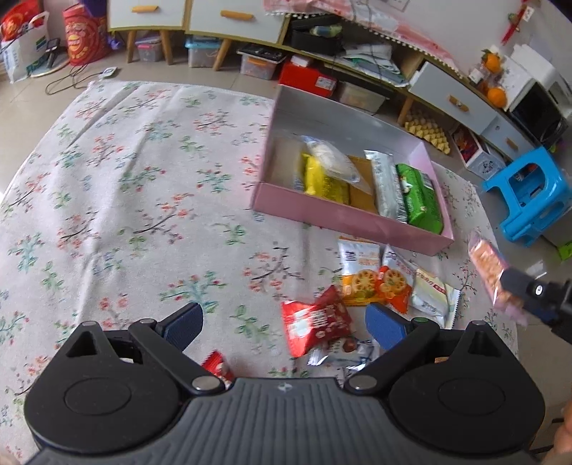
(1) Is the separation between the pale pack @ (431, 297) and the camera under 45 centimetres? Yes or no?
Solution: yes
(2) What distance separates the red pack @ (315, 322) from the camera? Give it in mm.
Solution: ~199 millimetres
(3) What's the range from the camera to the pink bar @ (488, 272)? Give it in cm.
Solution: ~17.4 centimetres
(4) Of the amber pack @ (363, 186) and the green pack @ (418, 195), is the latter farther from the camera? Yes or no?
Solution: yes
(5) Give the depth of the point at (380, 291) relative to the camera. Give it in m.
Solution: ~0.246 metres
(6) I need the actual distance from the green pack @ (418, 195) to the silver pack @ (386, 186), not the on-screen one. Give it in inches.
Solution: ~1.7 inches
